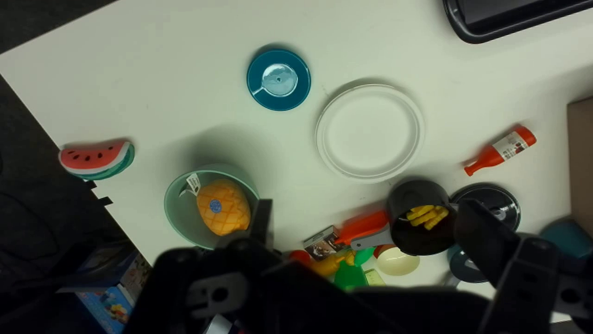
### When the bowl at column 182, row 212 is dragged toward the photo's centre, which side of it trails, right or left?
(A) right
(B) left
(B) left

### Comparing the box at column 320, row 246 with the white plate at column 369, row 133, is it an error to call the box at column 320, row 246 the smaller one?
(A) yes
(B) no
(B) no

